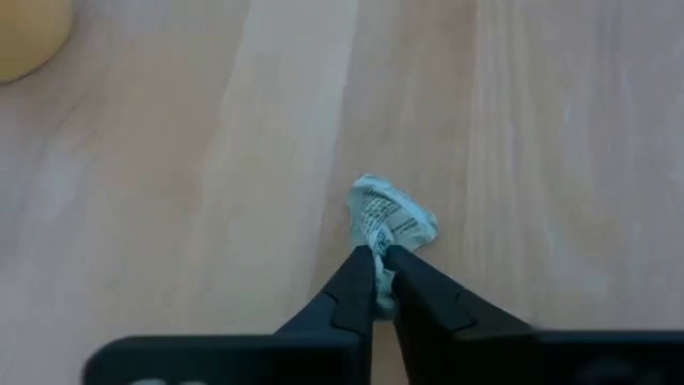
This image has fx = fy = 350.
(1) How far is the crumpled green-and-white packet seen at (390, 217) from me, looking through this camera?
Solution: 111 mm.
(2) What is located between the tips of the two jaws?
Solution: A crumpled, pale item with dark printing is between the tips.
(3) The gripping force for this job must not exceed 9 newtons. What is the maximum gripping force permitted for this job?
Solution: 9 newtons
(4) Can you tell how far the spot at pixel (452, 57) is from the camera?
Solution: 132 mm.
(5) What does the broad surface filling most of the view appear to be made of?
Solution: Wood or wood-look material
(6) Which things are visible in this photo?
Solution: A crumpled pale item with printing, part of a rounded yellow object, a black gripper and a wooden surface are visible.
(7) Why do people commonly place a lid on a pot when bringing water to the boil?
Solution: A lid keeps heat in, so the water boils sooner.
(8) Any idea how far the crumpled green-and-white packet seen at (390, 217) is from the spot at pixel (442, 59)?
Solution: 67 mm.
